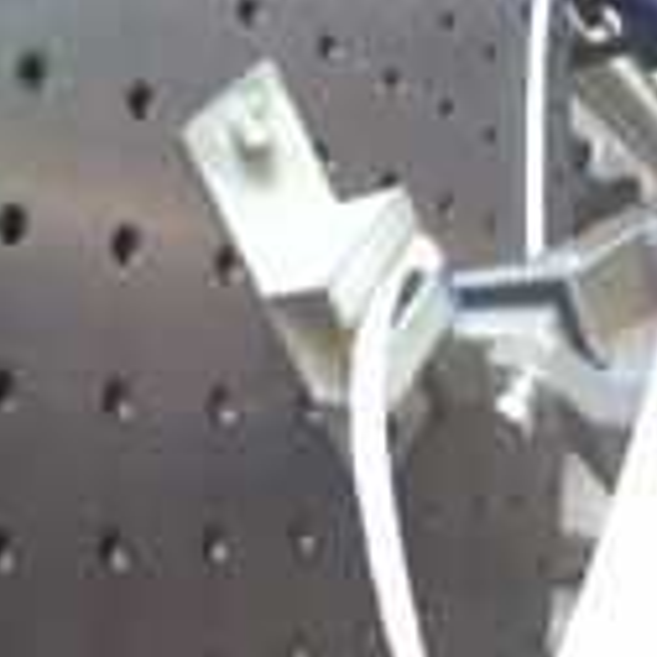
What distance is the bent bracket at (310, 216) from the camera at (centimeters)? 13.5 cm.
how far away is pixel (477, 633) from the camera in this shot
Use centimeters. 18.2 cm.
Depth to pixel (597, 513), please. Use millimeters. 912 mm.
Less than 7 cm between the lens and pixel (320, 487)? No.
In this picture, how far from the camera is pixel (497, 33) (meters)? 0.191 m.
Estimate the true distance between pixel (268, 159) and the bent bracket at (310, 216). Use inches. 0.6 in.
